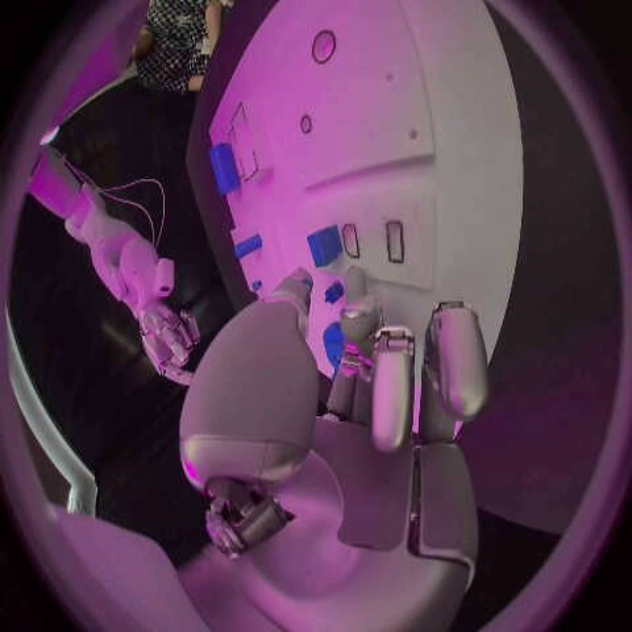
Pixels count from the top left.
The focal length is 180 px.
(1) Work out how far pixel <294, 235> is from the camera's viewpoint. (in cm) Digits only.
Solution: 18.1
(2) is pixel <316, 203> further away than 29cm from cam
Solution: no
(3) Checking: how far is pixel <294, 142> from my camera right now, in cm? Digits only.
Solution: 12.3
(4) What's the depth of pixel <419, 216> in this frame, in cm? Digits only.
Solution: 9.1
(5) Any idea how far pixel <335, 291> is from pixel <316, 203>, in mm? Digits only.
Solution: 68
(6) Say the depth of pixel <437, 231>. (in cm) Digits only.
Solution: 8.8
